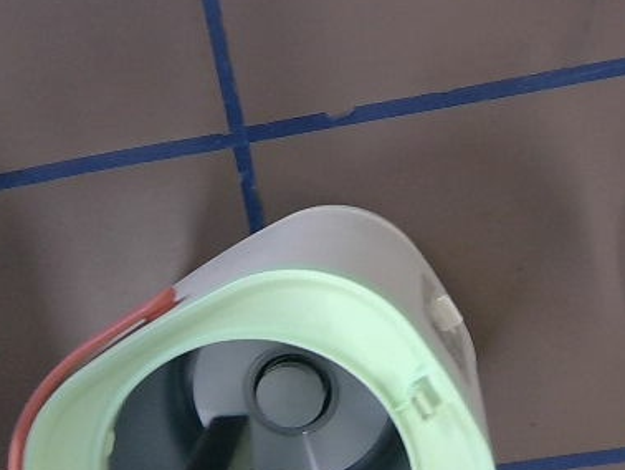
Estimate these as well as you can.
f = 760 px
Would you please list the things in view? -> Open-topped container with a red handle-like strip, tiled floor
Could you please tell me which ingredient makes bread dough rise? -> Yeast
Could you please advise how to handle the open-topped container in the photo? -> Hold it steadily by its outer sides and keep it upright, avoiding the parts inside.
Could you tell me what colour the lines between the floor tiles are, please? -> The lines between the tiles are blue.
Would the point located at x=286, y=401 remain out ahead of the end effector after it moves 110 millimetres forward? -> Yes.
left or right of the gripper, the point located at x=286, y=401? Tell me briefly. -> The point located at x=286, y=401? left.
